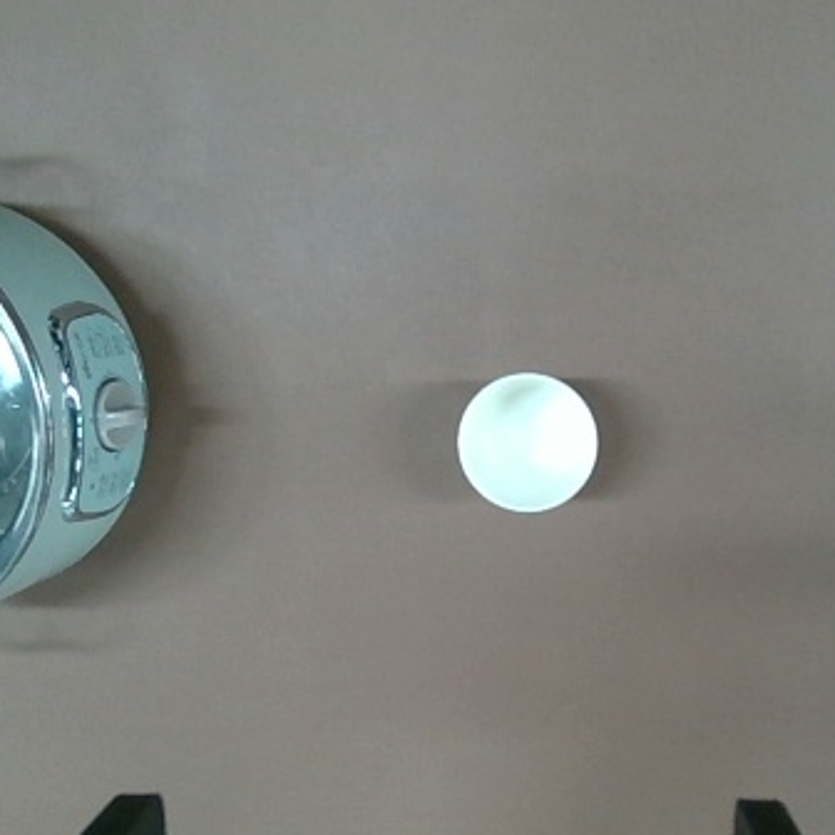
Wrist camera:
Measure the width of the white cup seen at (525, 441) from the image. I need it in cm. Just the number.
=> 7.9
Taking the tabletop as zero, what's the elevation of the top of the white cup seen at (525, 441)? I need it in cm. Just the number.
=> 7.5
